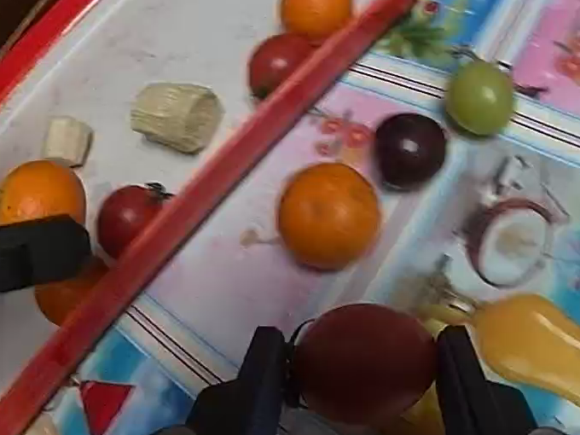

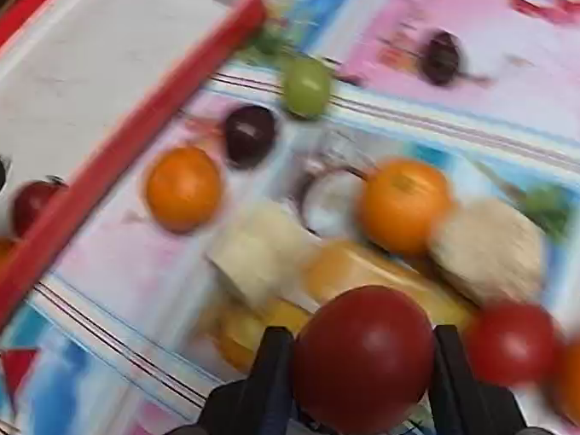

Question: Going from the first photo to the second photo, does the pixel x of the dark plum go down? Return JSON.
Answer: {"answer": "yes"}

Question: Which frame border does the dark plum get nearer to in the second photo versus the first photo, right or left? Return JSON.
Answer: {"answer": "left"}

